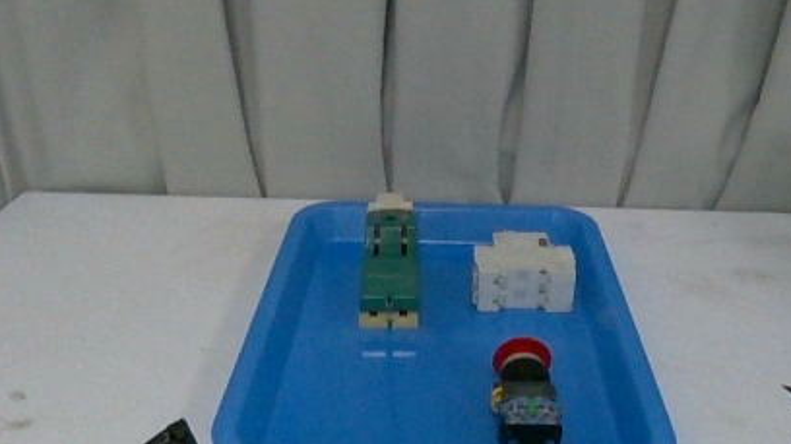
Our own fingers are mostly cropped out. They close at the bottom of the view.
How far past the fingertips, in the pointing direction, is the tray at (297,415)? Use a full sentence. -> The remaining forward travel before the fingers are even with the tray at (297,415) is 12.0 inches.
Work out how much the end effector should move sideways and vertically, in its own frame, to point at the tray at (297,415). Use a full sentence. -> The sideways and vertical offset from the gripper's axis to the tray at (297,415) is 3.6 inches to the left and 10.2 inches down.
